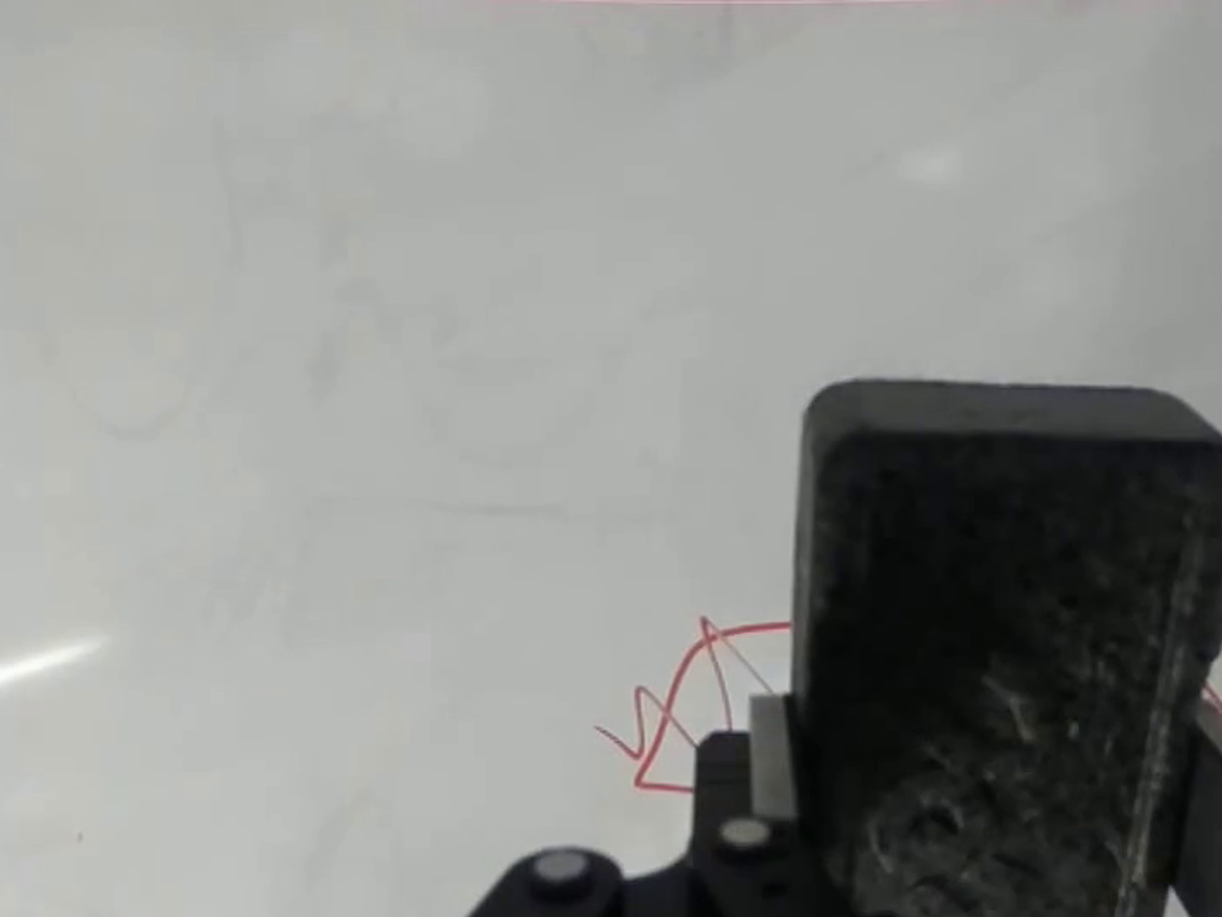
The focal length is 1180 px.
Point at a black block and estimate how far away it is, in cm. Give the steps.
Location: (1038, 571)
Edge pixels: (792, 682), (1192, 718)
Apparent span = √((1192 − 792)² + (718 − 682)²) = 402 px
Actual span ≈ 4.9 cm
Distance from the camera = focal length × actual span / apparent span = 1180 × 4.9 / 402 = 14.4 cm
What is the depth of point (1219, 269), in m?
0.31
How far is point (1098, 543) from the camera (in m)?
0.14
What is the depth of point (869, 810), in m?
0.15
